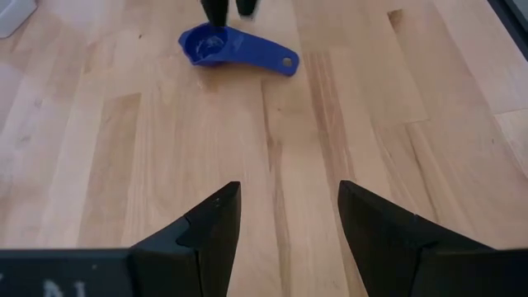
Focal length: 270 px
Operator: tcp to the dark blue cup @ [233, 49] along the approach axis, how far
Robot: 18.8 cm
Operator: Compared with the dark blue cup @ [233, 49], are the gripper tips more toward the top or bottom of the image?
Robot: Bottom
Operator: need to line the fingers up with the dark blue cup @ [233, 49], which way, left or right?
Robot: Left
